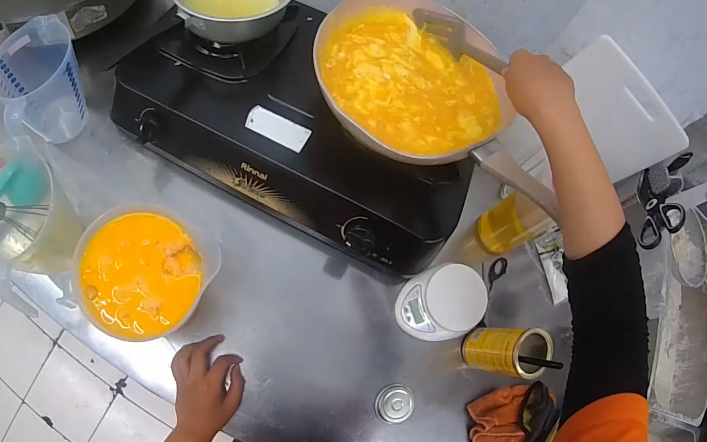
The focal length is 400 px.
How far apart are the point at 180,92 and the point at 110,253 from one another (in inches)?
13.05

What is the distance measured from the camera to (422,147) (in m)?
0.488

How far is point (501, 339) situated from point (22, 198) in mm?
765

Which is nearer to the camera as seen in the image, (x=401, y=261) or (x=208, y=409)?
(x=208, y=409)

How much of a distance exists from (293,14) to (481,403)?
723 millimetres

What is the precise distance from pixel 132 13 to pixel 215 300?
64.7cm

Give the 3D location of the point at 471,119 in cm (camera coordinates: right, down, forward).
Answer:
(16.9, -13.8, 52.6)

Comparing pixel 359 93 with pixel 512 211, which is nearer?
pixel 359 93

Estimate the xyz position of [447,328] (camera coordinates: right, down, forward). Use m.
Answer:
(0.149, 0.169, 0.589)

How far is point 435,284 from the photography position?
0.597m

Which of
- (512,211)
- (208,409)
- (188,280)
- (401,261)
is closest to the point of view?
(188,280)

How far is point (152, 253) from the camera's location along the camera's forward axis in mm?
385

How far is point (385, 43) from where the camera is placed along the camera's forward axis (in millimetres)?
550

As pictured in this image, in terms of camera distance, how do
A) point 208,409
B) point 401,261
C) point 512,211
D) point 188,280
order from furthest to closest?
point 512,211 > point 401,261 > point 208,409 > point 188,280

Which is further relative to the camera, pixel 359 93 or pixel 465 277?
pixel 465 277

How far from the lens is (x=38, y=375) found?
40.72 inches

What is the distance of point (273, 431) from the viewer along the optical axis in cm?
49.6

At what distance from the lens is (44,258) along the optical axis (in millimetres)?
425

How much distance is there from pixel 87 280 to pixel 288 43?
0.475 metres

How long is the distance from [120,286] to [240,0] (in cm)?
47.0

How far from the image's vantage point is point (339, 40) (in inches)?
20.61

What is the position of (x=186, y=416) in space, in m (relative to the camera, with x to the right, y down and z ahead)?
(-0.202, 0.258, 0.428)

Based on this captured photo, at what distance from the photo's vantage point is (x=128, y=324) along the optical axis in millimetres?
353
